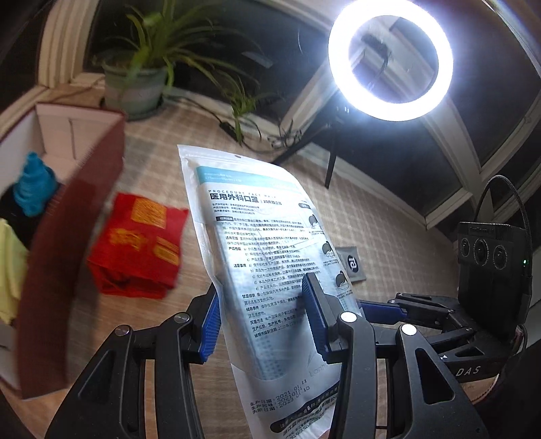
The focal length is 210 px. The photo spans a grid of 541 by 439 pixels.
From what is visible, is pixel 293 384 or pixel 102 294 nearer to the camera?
pixel 293 384

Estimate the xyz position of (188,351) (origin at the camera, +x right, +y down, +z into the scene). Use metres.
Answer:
(-0.028, 0.046, 0.062)

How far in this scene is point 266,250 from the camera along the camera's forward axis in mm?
125

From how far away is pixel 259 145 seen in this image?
0.46 m

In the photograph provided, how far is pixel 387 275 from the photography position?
433 millimetres

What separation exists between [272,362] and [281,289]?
0.144ft

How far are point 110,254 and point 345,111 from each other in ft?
1.42

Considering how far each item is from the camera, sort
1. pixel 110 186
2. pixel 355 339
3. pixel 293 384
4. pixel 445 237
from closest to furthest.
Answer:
pixel 355 339, pixel 293 384, pixel 110 186, pixel 445 237

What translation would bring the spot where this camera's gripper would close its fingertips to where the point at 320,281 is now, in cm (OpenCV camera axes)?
(3.8, 0.5, 0.8)

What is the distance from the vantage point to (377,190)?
675 millimetres

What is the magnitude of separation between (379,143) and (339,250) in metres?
0.41

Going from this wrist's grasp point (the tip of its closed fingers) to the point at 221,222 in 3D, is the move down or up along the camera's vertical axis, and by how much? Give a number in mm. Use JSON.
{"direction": "up", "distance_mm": 36}

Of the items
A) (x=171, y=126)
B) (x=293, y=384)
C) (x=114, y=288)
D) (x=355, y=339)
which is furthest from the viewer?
(x=171, y=126)

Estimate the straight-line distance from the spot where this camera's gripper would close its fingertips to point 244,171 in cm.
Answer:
7.6

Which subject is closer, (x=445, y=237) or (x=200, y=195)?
(x=200, y=195)

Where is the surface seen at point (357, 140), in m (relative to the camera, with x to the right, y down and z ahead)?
(0.272, -0.253, 0.545)

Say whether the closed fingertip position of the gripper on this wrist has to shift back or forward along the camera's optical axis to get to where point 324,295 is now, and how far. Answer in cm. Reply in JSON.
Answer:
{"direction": "back", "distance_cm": 3.7}

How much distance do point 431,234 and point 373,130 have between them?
2.522 ft

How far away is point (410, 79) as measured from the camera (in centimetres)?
31.9

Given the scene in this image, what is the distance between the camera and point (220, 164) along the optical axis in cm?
13.7

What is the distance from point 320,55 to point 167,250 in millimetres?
501

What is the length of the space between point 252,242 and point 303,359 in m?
0.08

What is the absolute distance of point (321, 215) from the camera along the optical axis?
1.381ft

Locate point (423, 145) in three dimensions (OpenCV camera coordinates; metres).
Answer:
(0.544, -0.274, 0.529)

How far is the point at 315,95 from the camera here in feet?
1.33

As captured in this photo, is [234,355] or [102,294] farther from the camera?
[102,294]

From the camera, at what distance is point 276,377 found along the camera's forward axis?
0.289ft
